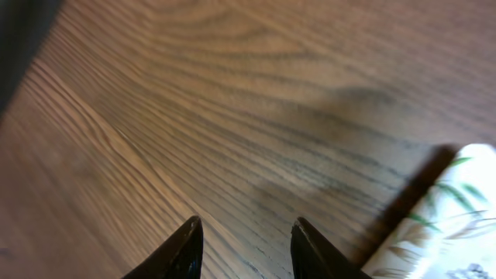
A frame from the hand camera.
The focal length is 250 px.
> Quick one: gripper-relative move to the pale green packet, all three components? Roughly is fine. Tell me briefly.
I'd say 9 centimeters right, 2 centimeters down and 1 centimeter forward.
